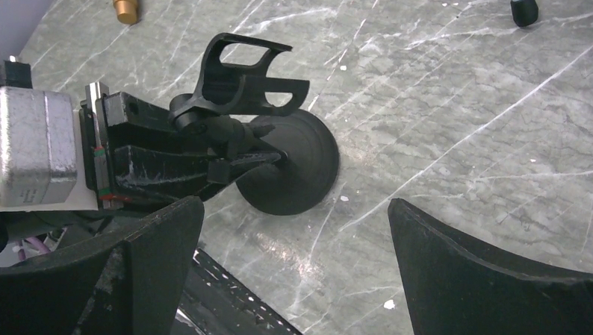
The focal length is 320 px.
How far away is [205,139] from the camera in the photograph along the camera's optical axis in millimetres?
230

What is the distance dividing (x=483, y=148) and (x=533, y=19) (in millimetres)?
128

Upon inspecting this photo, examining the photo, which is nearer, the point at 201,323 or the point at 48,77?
the point at 201,323

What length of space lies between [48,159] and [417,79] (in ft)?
1.003

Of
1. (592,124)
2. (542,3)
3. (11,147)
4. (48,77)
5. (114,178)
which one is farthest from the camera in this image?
(48,77)

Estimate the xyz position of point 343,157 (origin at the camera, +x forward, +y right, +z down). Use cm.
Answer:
(33.4, 4.9, -1.1)

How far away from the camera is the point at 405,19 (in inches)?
13.36

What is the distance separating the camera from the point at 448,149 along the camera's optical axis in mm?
302

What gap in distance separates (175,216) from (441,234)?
0.301 feet

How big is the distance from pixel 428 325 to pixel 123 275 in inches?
3.59

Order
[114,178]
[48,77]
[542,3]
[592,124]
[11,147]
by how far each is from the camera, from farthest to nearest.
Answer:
[48,77], [542,3], [592,124], [114,178], [11,147]

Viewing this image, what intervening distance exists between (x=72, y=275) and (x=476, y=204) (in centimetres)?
30.1

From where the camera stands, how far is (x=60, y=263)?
0.242 feet

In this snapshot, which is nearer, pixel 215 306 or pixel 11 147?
pixel 11 147

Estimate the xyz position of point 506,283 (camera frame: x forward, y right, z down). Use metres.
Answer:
(0.060, 0.040, 0.022)

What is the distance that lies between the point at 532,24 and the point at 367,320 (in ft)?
1.035

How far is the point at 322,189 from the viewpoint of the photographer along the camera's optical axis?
0.328 meters

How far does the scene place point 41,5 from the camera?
0.566 m

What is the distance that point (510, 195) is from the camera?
0.279 meters

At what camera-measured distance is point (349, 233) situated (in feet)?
1.044

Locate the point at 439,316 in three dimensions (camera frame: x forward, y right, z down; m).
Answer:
(0.092, 0.041, 0.043)

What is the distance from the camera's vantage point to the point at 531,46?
0.966ft
